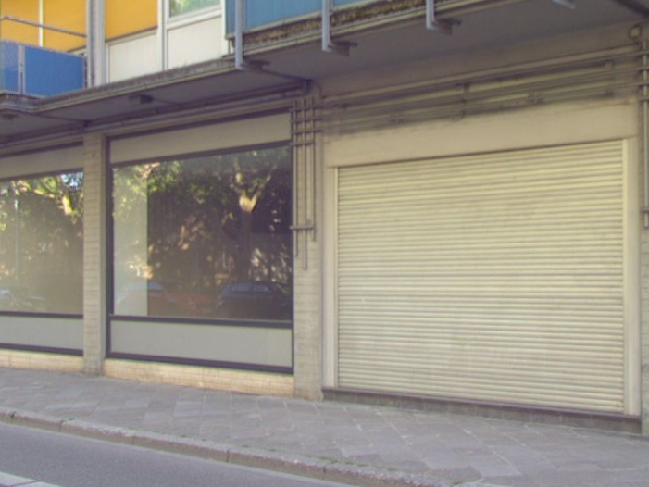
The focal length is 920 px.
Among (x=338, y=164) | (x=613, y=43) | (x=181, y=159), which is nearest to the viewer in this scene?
(x=613, y=43)

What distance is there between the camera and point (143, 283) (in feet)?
44.1

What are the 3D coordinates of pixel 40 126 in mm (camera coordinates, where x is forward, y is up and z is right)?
(13250, 1657, -4135)

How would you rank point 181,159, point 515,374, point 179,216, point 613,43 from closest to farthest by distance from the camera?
1. point 613,43
2. point 515,374
3. point 181,159
4. point 179,216

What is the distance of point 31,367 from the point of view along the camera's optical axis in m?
14.0

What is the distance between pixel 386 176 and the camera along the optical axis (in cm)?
999

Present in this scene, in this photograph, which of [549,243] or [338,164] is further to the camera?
[338,164]

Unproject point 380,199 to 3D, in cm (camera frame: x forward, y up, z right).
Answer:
(1003, 46, 61)

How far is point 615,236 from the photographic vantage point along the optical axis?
8454mm

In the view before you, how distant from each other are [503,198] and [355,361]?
2.43 meters

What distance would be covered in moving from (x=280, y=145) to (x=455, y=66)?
2500mm

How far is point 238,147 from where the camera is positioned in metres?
11.3

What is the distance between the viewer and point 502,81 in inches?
360

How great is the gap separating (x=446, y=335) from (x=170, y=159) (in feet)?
15.3

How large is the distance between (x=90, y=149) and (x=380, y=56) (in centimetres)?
537

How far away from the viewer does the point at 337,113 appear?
10209mm

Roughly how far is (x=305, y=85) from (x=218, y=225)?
10250 mm

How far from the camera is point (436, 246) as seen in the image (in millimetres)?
9618

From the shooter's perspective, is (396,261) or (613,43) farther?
(396,261)

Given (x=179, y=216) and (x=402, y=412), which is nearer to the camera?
(x=402, y=412)

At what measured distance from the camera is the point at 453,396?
31.0 ft

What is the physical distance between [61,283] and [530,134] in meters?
10.8

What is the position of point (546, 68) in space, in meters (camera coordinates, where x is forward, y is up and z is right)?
(8.81, 1.59, 2.07)
